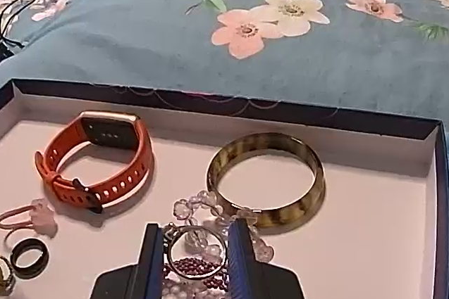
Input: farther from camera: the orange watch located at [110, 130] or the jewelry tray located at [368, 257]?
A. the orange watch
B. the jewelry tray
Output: A. the orange watch
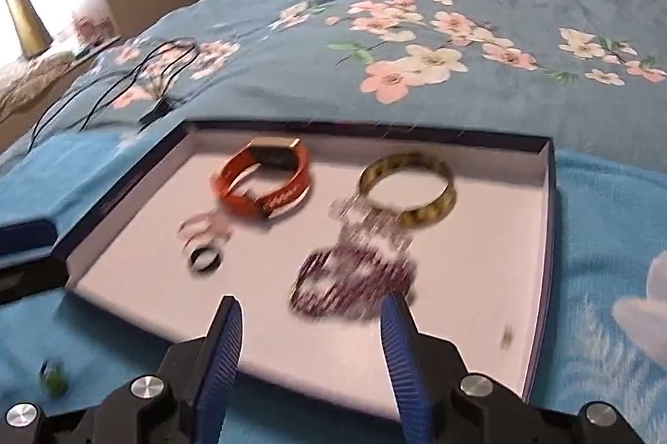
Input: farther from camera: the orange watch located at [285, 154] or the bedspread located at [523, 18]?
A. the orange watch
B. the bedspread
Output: B. the bedspread
